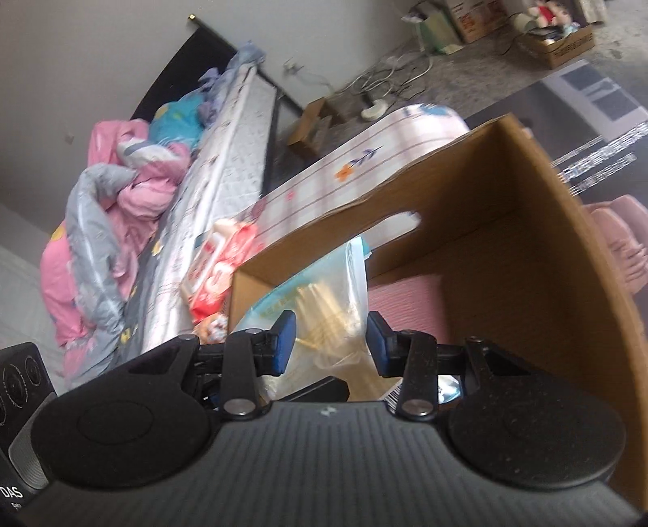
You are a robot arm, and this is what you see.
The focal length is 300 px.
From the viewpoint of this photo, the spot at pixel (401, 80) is 51.4 in away.
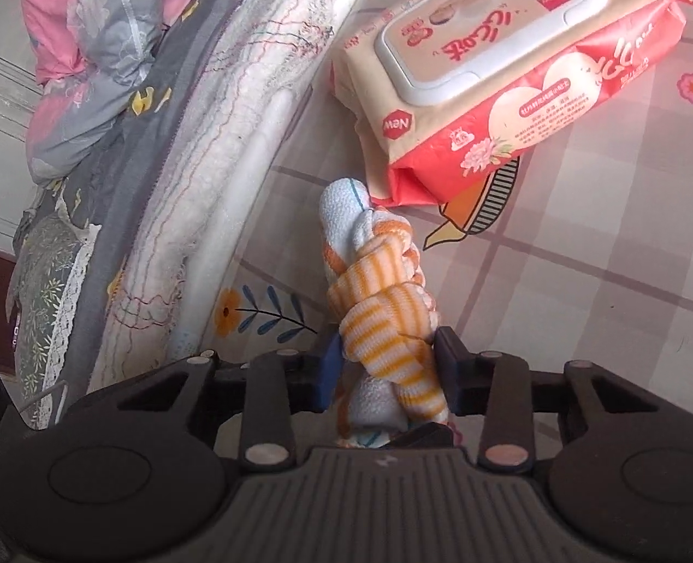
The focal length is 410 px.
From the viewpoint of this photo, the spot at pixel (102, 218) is 18.8 in away.
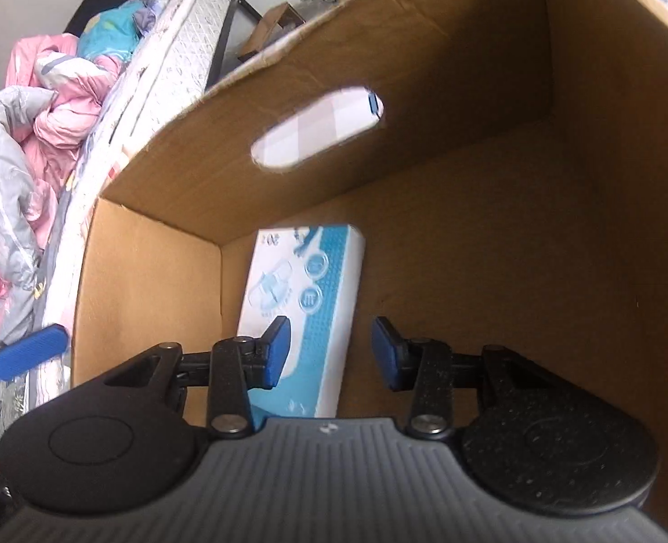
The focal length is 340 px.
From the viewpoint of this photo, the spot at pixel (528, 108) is 5.5 in away.
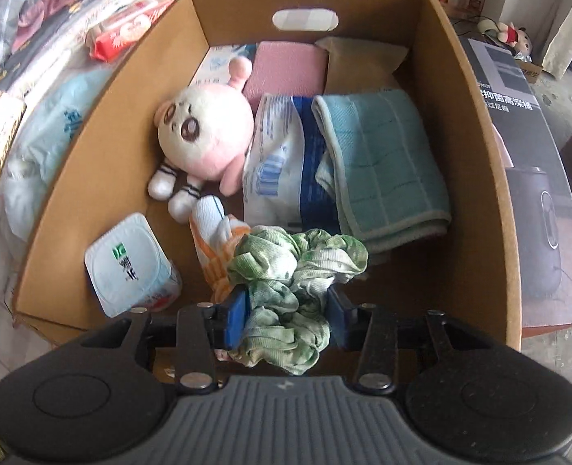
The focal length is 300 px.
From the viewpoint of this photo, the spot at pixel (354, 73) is 11.1 in away.
